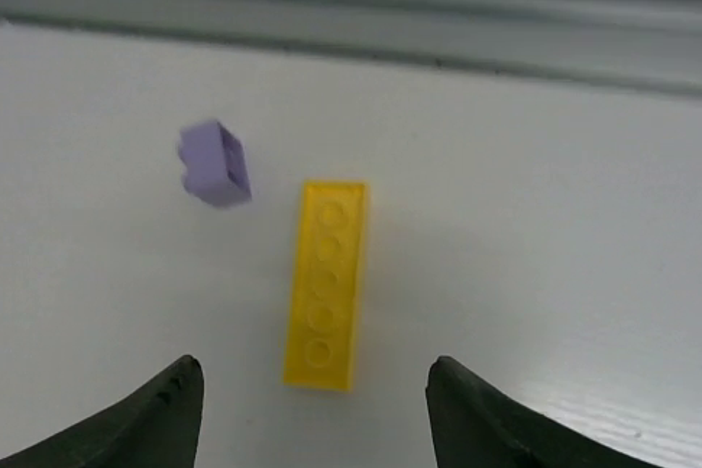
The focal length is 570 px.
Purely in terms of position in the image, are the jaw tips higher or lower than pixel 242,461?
higher

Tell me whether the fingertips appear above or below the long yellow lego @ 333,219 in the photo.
below

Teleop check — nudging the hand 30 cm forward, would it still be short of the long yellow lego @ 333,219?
no

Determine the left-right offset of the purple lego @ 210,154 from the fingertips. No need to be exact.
left 5 cm

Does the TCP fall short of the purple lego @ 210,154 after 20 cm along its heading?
no

